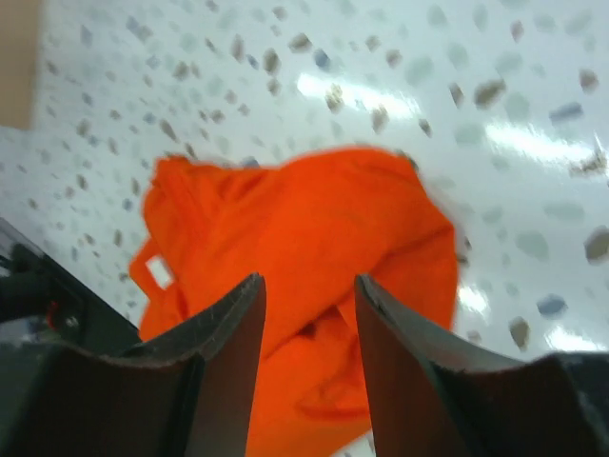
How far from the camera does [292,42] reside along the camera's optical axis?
1.005 feet

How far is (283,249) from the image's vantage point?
279 mm

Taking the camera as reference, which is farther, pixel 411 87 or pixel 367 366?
pixel 411 87

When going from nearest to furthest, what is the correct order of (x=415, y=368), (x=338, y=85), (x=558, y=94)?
(x=415, y=368) < (x=558, y=94) < (x=338, y=85)

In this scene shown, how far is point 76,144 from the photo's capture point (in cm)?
47.4

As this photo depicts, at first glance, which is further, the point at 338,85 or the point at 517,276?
the point at 338,85

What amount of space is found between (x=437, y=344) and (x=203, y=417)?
4.7 centimetres

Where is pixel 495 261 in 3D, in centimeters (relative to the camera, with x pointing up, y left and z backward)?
(-1.8, -12.1, -24.6)

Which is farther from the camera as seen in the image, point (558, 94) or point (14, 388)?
point (558, 94)

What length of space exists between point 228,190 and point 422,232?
162 millimetres

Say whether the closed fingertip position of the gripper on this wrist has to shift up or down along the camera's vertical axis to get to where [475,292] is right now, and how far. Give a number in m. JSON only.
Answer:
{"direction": "down", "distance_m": 0.022}

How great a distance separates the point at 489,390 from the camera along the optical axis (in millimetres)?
42

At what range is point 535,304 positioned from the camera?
9.33 inches

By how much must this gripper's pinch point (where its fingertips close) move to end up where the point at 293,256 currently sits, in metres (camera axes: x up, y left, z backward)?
(0.002, 0.012, -0.125)

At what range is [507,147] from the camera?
23.7cm

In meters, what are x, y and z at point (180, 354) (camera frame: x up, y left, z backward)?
(-0.022, 0.024, -0.068)

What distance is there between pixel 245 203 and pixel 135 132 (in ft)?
0.663

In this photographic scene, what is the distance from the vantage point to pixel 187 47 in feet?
1.196

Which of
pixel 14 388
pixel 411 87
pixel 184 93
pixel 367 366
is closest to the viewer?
pixel 14 388

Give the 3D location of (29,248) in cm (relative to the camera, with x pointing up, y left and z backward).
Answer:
(-2.2, 42.4, -55.4)

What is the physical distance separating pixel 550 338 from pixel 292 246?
179 mm

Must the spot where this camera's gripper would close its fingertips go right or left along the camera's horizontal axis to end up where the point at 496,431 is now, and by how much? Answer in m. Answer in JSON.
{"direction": "right", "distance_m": 0.022}

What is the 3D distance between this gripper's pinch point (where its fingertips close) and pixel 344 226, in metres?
0.106

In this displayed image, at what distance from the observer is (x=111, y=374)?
41mm

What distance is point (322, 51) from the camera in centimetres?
29.4

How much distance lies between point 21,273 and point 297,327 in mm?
449

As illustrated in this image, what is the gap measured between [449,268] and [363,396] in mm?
111
